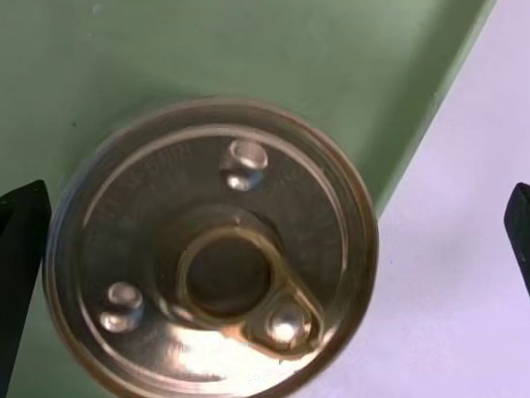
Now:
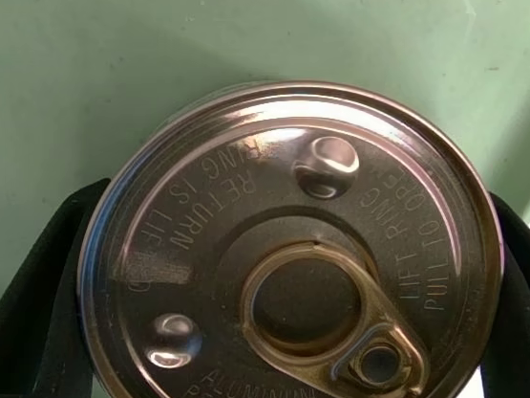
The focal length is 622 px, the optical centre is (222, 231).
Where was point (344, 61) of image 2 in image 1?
[216, 80]
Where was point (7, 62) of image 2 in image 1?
out of view
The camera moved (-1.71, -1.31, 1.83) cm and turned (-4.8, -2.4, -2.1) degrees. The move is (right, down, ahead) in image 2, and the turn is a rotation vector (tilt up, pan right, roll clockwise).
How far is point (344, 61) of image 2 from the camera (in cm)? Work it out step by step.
Same point in image 1: (216, 80)
Lens distortion: small
Without the rotation = (216, 80) rotated by (4.8, 2.4, 2.1) degrees = (249, 24)
Disparity in x = 249 - 344 = -95 px
Pixels from centre = 249 - 222 = 27 px
Depth = (focal length × move right - pixels from centre × move ahead) / disparity = (622 × (-1.71) - 27 × 1.83) / (-95) = (-1063.62 - 49.41) / (-95) = -1113.03 / (-95) = 11.7 cm
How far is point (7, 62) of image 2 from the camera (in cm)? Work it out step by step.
Same point in image 1: out of view, so can't triangulate
Depth by eye ≈ 10.6 cm
